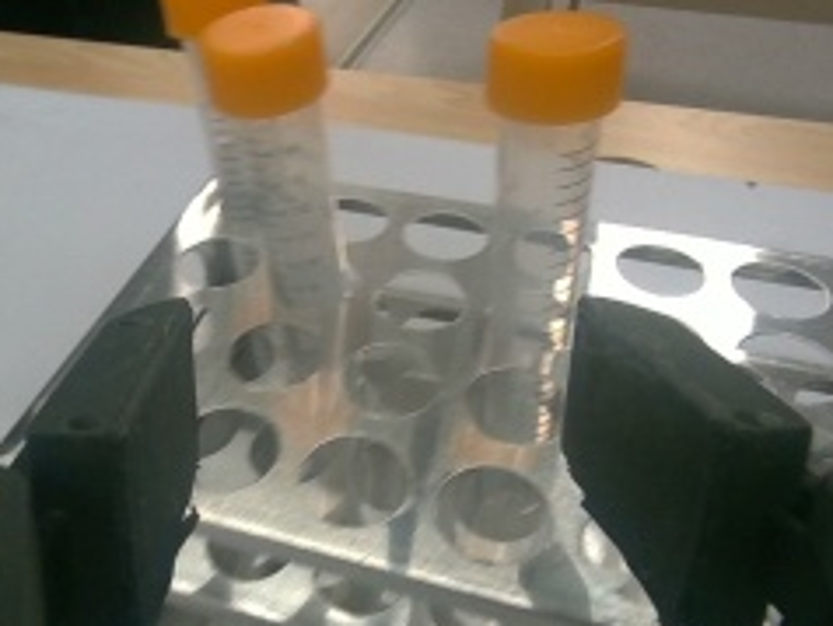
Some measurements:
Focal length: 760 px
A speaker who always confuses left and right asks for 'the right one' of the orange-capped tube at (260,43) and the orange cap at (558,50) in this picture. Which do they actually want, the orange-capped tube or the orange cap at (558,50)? the orange-capped tube
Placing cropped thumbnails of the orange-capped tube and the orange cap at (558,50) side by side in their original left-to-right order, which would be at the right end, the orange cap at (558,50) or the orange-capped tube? the orange cap
